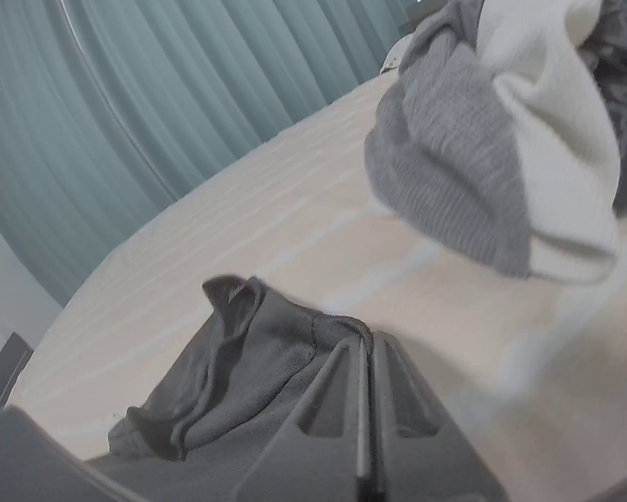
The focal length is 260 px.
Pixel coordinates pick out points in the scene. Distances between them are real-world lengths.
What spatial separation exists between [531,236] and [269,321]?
13.1 cm

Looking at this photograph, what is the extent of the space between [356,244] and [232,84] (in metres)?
1.309

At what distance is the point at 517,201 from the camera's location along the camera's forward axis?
73 mm

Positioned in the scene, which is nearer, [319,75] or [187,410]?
[187,410]

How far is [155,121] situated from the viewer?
45.79 inches

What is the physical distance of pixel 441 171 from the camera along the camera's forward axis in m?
0.097

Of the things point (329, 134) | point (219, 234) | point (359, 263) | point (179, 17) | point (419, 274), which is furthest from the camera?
point (179, 17)

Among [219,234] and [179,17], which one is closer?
[219,234]

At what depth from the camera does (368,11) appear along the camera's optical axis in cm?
95.1

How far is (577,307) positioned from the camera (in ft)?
0.213

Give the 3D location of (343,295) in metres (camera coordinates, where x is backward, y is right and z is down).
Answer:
(-0.144, 0.016, 0.025)

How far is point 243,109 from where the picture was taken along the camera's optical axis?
1.177 meters

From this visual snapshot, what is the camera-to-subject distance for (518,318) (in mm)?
79

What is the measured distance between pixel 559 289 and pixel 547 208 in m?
0.035

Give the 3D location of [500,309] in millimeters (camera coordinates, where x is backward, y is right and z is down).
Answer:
(-86, 72, 26)

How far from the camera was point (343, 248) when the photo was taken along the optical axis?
0.174m

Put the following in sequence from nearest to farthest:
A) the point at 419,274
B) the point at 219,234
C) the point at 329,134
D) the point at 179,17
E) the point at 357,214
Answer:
the point at 419,274, the point at 357,214, the point at 219,234, the point at 329,134, the point at 179,17

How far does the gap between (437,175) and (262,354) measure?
0.123 meters

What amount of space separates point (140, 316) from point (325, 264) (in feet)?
0.872

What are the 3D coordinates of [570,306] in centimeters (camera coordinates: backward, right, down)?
(-6.7, 9.3, 2.6)

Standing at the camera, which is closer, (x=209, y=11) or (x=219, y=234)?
(x=219, y=234)

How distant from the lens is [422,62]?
0.121 metres

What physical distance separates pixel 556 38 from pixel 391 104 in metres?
0.114
